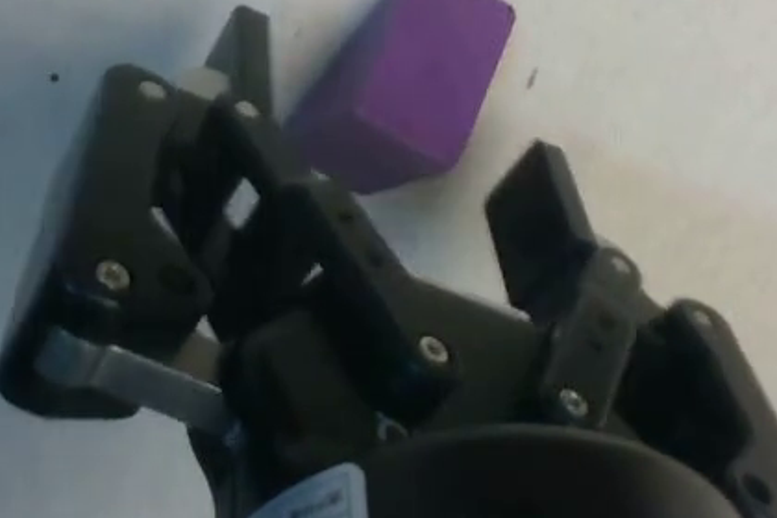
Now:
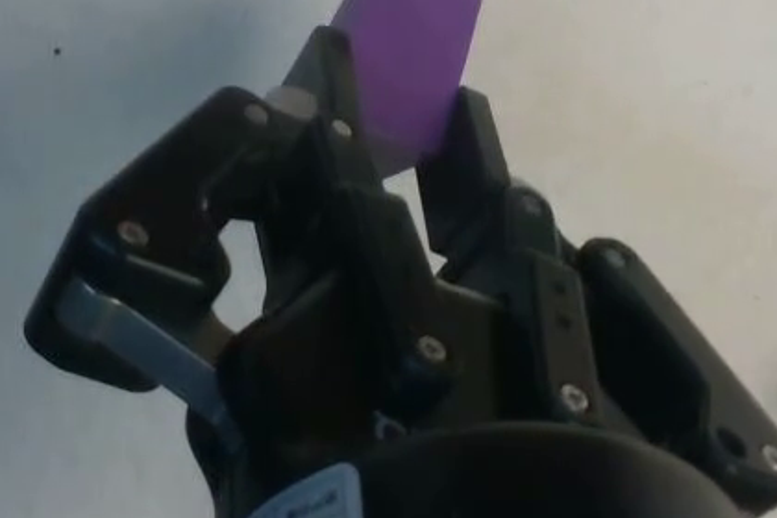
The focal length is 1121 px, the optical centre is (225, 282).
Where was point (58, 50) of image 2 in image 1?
[55, 76]
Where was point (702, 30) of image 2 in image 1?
out of view
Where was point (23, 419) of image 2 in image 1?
[2, 503]
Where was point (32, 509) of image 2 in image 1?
out of view
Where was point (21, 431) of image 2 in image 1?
out of view
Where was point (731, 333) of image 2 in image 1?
out of view
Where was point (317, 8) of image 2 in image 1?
hidden
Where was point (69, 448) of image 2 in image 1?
out of view
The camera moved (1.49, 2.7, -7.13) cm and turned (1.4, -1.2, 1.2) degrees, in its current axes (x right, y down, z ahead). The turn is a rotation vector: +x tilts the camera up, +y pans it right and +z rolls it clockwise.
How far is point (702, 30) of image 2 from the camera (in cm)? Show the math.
Same point in image 1: out of view, so can't triangulate
Estimated depth: about 32.9 cm
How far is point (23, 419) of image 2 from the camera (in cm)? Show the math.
Same point in image 1: (2, 503)
Lens distortion: small
With the camera's turn undone = (2, 503) rotated by (-1.4, 1.2, -1.2) degrees = (30, 535)
Shift in y = 535 - 419 = 116 px
Pixels from centre = 535 - 282 = 253 px
Depth = (focal length * move down - pixels from centre * move ahead) / shift = (1121 * 2.7 - 253 * (-7.13)) / 116 = (3026.7 - (-1803.89)) / 116 = 4830.59 / 116 = 41.6 cm
